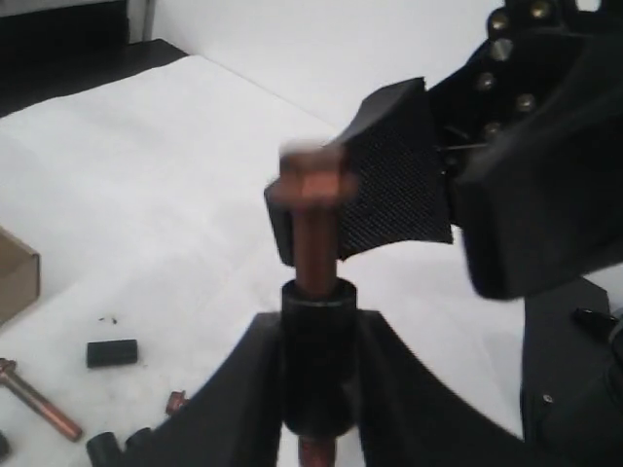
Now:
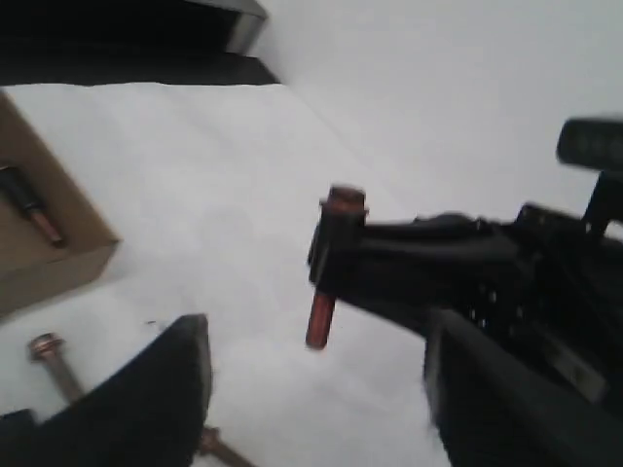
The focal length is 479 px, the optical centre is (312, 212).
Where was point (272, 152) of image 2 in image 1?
[196, 126]
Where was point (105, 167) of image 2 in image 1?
[23, 193]
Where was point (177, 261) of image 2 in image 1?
[118, 257]
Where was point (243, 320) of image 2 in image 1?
[200, 290]
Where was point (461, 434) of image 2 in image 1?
on the gripper
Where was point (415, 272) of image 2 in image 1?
moved
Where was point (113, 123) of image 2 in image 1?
[21, 149]
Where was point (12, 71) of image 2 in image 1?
out of view
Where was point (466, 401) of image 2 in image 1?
on the gripper
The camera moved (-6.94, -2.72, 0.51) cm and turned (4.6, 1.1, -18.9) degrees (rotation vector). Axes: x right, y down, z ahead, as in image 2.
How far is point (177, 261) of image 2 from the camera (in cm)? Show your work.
Match in image 1: (118, 257)
Lens distortion: small
With the camera's turn undone = (118, 257) rotated by (-4.6, -1.1, 18.9) degrees = (96, 228)
Shift in x = 96 - 177 = -81 px
Pixels from centre = 96 - 312 = -216 px
Depth = (focal length · move right - pixels from centre · move ahead) / shift = (479 · (-6.94) - (-216) · 0.51) / (-81) = (-3324.26 - (-110.16)) / (-81) = -3214.1 / (-81) = 39.7 cm
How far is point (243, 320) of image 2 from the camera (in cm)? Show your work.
Match in image 1: (200, 290)
Lens distortion: small
With the camera's turn undone = (200, 290) rotated by (-4.6, -1.1, 18.9) degrees = (163, 287)
Shift in x = 163 - 243 = -80 px
Pixels from centre = 163 - 312 = -149 px
Depth = (focal length · move right - pixels from centre · move ahead) / shift = (479 · (-6.94) - (-149) · 0.51) / (-80) = (-3324.26 - (-75.99)) / (-80) = -3248.27 / (-80) = 40.6 cm
